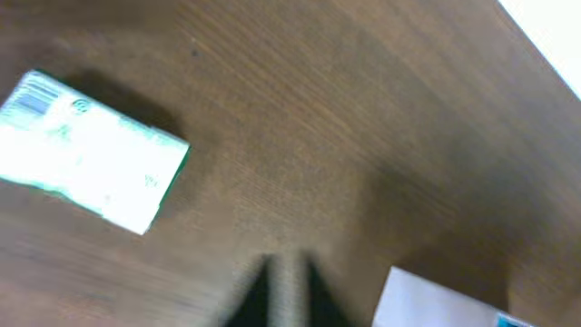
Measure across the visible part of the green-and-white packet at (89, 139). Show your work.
Real size ≈ 5.3 cm
Endpoints: (63, 196), (106, 106)
Size in pixels = √((106 - 63)² + (196 - 106)²) = 100 px
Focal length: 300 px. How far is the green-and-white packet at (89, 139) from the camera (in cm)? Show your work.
Depth = focal length · real size / size in pixels = 300 · 5.3 / 100 = 15.9 cm
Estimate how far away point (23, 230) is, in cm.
16.6
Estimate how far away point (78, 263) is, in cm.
17.6
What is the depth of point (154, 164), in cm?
16.6
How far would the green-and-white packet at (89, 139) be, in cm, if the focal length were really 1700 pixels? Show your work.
Depth = focal length · real size / size in pixels = 1700 · 5.3 / 100 = 90.1 cm
